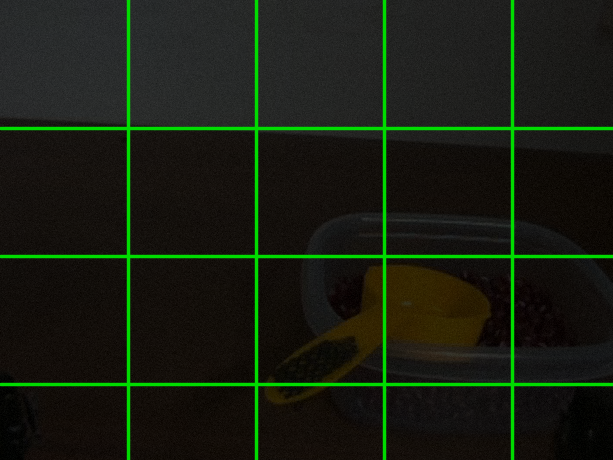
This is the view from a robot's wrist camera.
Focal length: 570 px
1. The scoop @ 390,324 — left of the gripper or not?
No
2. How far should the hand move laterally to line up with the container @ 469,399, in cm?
8.2 cm to the right
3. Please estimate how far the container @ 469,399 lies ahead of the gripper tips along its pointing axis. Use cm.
Approximately 13.7 cm
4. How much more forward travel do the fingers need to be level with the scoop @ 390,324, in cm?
Approximately 13.4 cm
